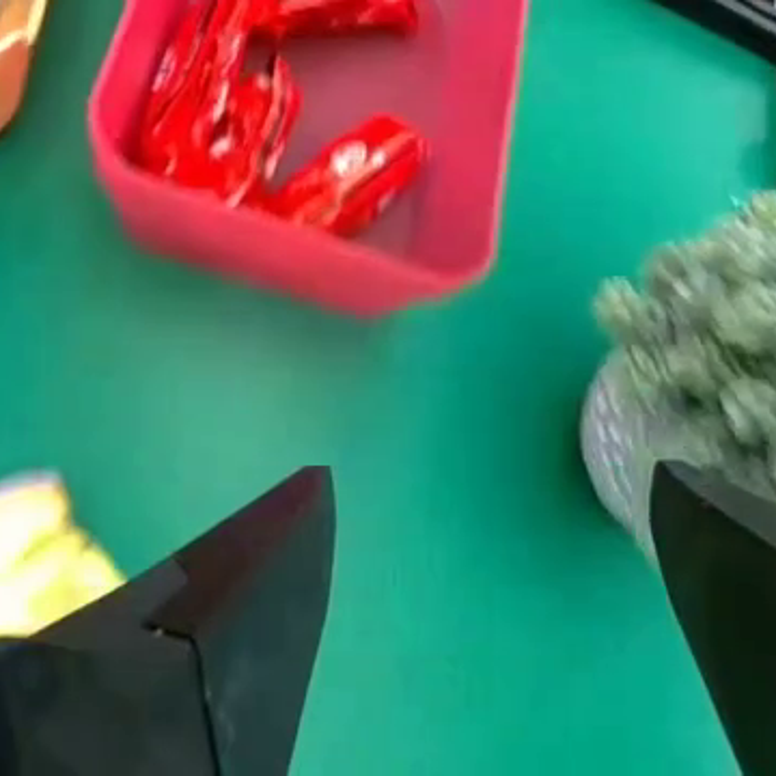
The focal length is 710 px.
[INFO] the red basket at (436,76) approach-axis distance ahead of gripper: 0.247 m
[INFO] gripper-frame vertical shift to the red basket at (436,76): 0.075 m up
